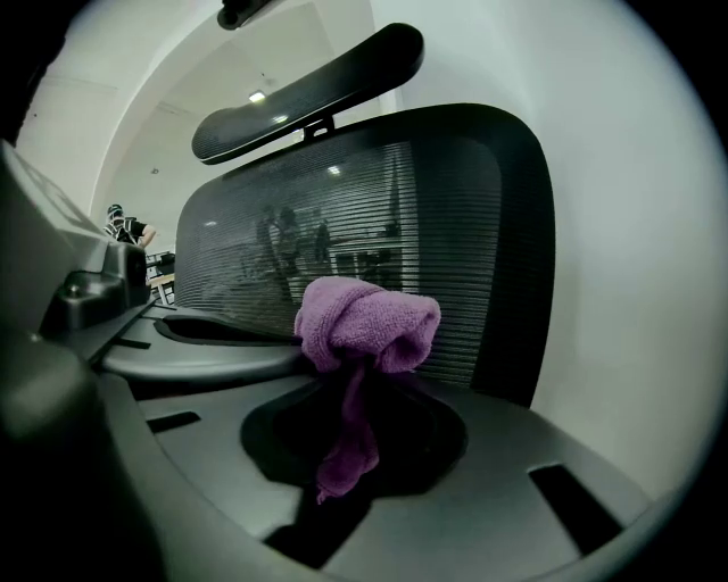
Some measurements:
1. what depth is the point at [378, 356] at
In this image, the depth of the point at [378, 356] is roughly 0.094 m.
2. How much distance lies between the point at [381, 329] and the point at [330, 329], point to point?
The straight-line distance between the point at [381, 329] and the point at [330, 329] is 0.026 m.
3. Find out if the point at [353, 391] is farther than 0.2 m from the camera
no
4. The point at [353, 380] — depth?
In camera coordinates, the point at [353, 380] has a depth of 0.095 m.
5. How far away from the viewer does the point at [381, 329] sit?
The distance from the camera to the point at [381, 329] comes out to 0.085 m.
